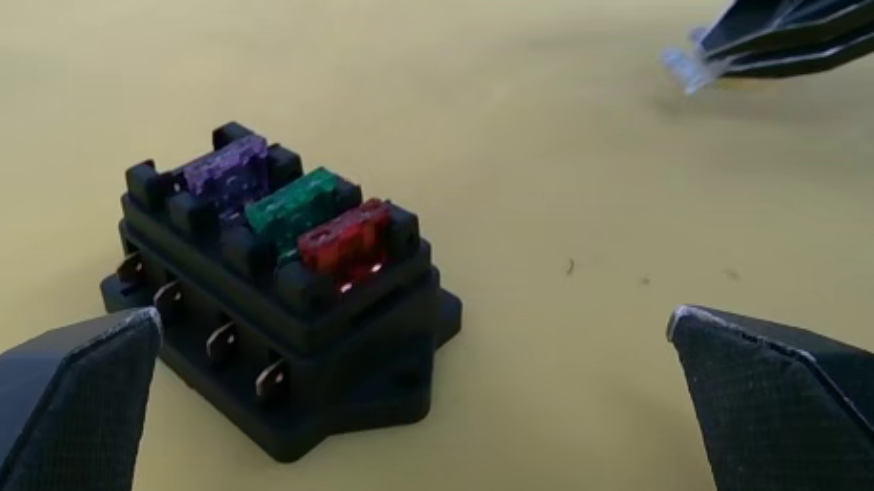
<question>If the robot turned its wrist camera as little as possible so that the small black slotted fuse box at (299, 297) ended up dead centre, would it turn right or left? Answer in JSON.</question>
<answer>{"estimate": "left"}</answer>
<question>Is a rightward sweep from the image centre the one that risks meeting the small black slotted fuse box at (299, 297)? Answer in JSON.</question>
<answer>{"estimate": "no"}</answer>
